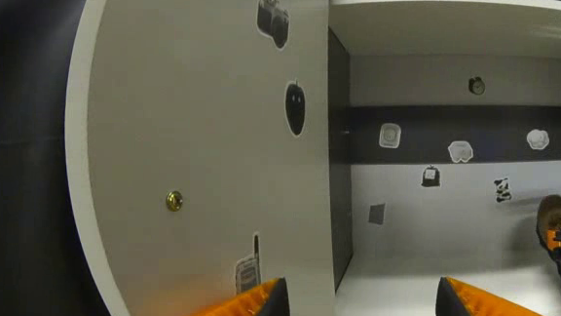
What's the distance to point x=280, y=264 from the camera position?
198mm
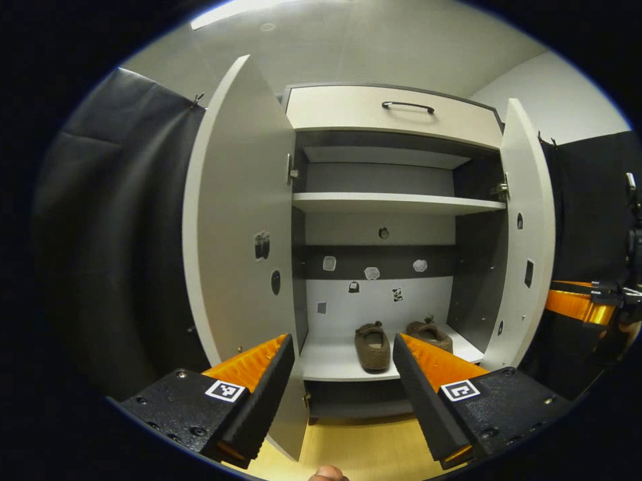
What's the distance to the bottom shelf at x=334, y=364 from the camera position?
445mm
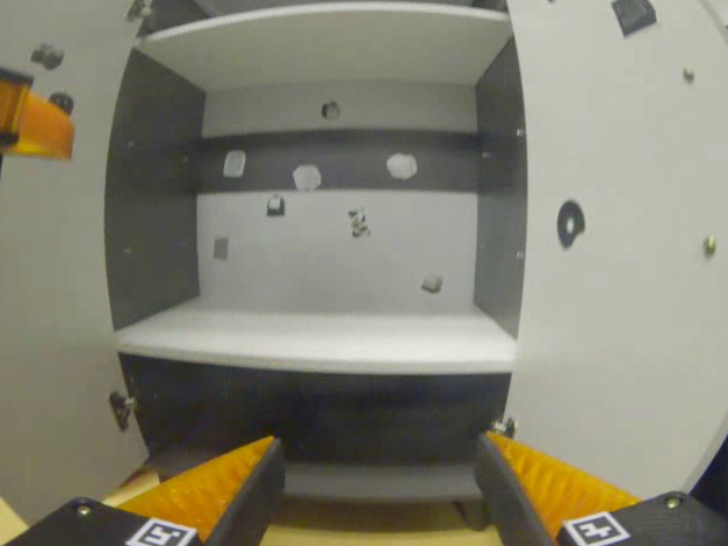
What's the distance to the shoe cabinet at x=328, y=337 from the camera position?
436mm
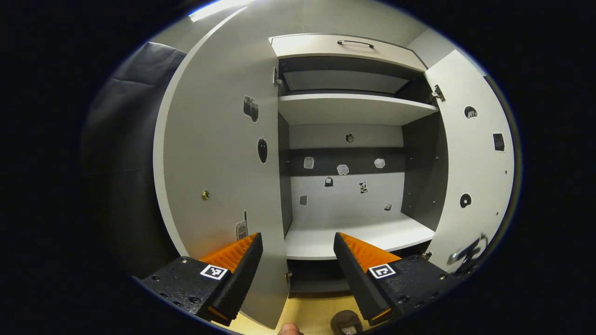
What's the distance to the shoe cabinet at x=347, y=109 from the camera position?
393mm
